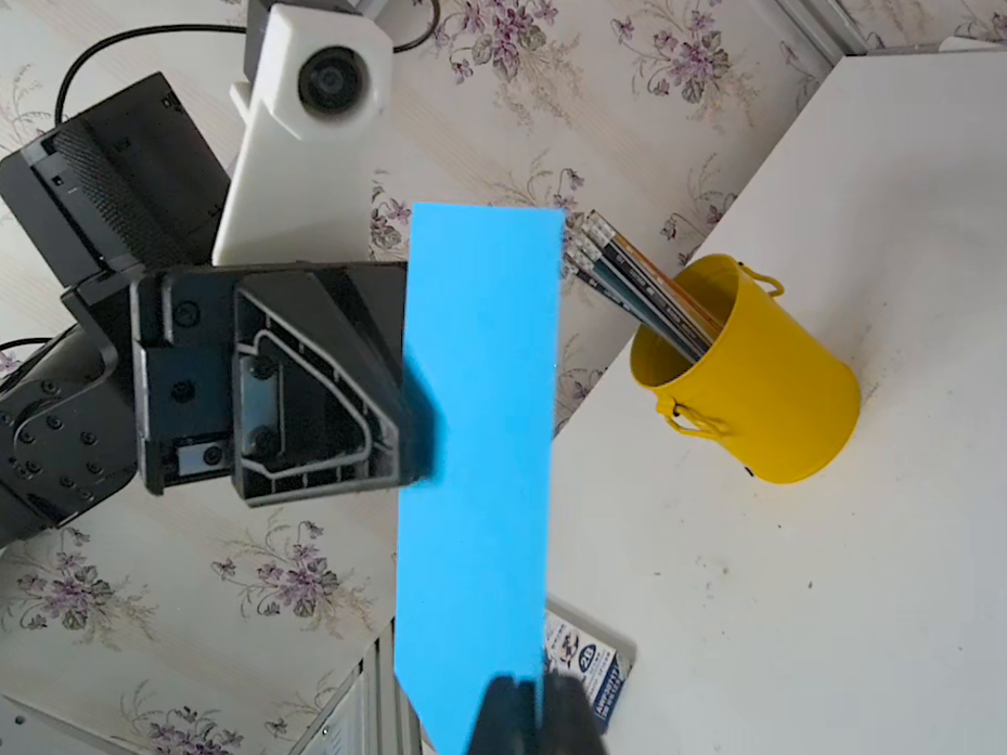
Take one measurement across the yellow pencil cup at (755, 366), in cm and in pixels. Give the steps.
True size ≈ 8.6 cm
Endpoints: (704, 437), (792, 318)
Size in pixels = √((792 - 704)² + (437 - 318)²) = 148 px
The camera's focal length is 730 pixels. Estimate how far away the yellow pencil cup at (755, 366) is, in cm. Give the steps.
Distance = focal length · true size / size in pixels = 730 · 8.6 / 148 = 42.4 cm
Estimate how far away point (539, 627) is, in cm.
11.1
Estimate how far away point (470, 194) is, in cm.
73.0
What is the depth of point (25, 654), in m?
0.744
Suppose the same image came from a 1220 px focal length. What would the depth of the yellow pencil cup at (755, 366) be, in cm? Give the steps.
Distance = focal length · true size / size in pixels = 1220 · 8.6 / 148 = 70.9 cm
